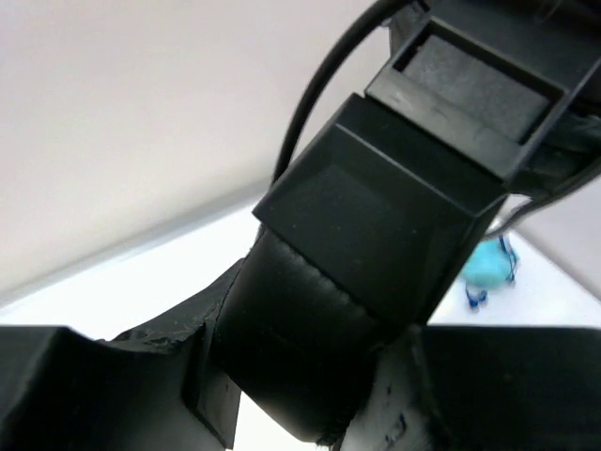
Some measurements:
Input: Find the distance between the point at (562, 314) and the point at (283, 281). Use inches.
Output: Going straight from the point at (562, 314) to the point at (283, 281) covers 33.0 inches.
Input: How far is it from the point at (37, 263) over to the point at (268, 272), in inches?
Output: The direct distance between the point at (37, 263) and the point at (268, 272) works out to 29.4 inches.
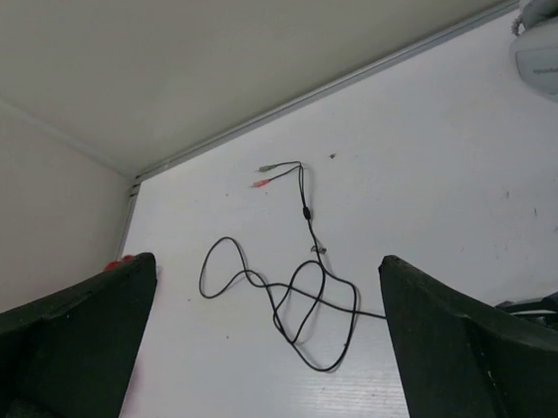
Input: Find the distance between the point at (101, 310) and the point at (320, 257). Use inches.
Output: Going straight from the point at (101, 310) to the point at (320, 257) covers 19.4 inches.
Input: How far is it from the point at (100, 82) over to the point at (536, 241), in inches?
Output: The direct distance between the point at (100, 82) and the point at (536, 241) works out to 32.0 inches.
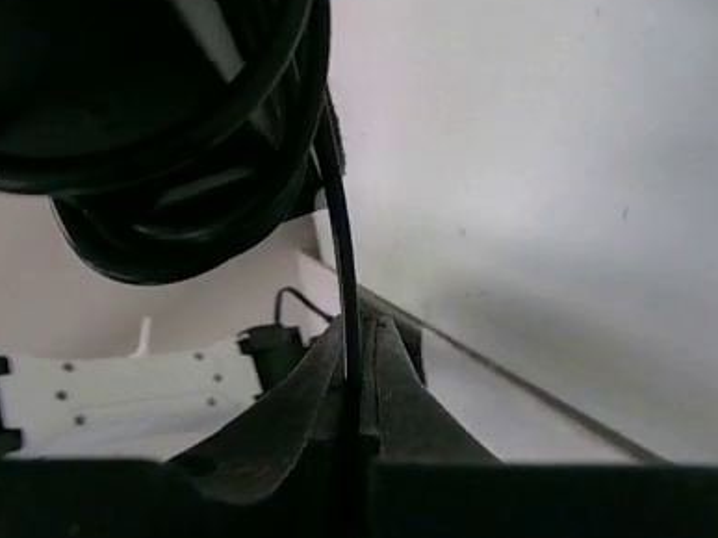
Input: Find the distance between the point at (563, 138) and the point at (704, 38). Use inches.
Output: Going straight from the point at (563, 138) to the point at (704, 38) covers 3.7 inches.
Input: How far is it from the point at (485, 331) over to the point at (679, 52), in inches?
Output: The direct distance between the point at (485, 331) and the point at (679, 52) works out to 9.7 inches.
